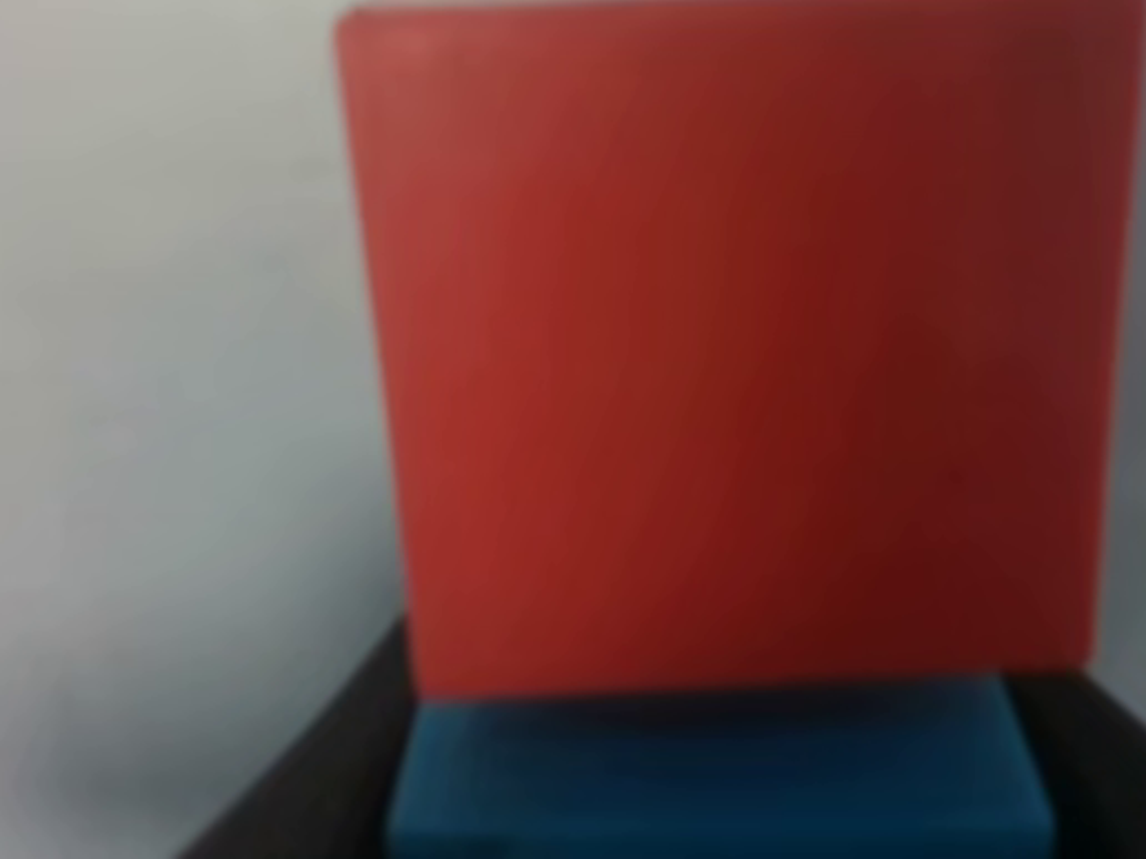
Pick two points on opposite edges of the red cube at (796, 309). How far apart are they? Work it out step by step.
Physical size ≈ 4.1 cm
Opposite edges: (377, 328), (1121, 296)
Apparent size = √((1121 − 377)² + (328 − 296)²) = 745 px
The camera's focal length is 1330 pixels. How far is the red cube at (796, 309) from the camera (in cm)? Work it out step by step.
Depth = focal length × physical size / apparent size = 1330 × 4.1 / 745 = 7.3 cm
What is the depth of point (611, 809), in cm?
8.6
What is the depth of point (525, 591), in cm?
7.9
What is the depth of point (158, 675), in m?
0.104
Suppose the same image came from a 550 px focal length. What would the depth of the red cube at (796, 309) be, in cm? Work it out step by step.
Depth = focal length × physical size / apparent size = 550 × 4.1 / 745 = 3.0 cm
